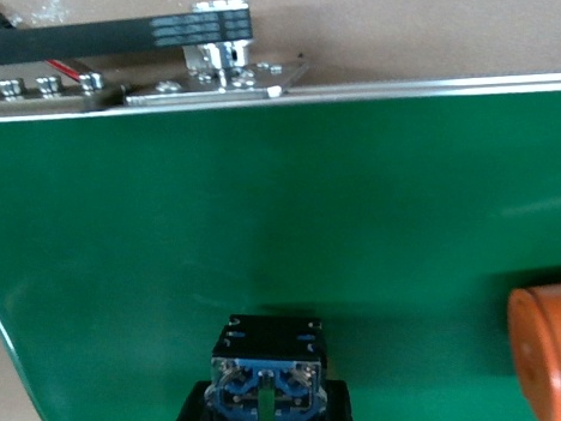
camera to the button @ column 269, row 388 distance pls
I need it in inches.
About 5.2 inches.
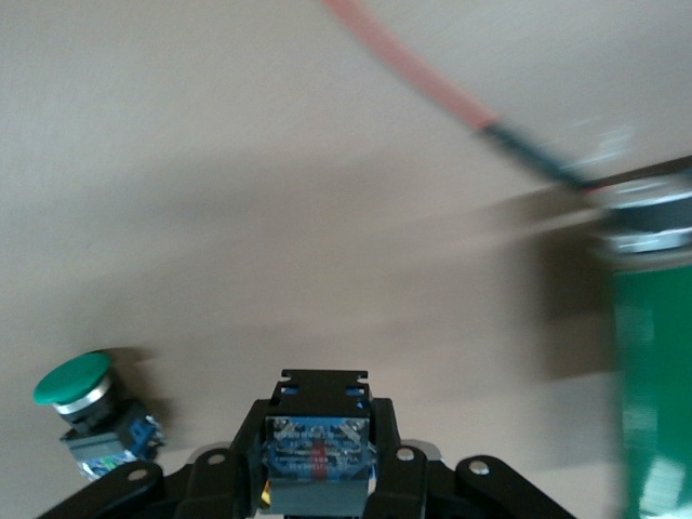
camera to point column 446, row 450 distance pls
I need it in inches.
About 10.6 inches.
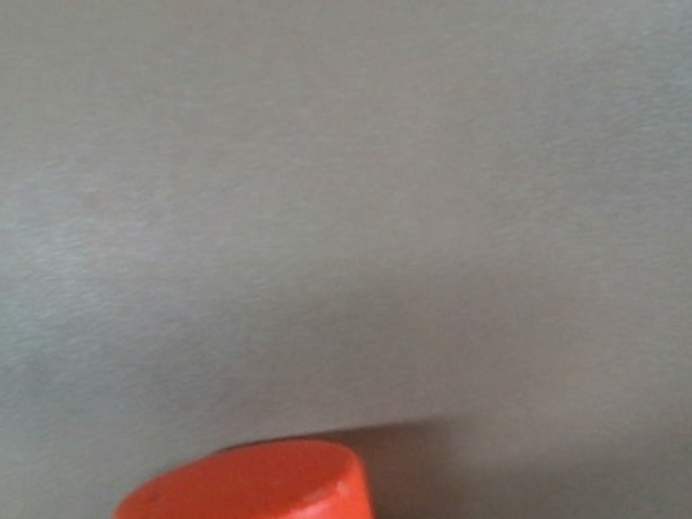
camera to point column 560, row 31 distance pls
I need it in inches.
About 5.4 inches.
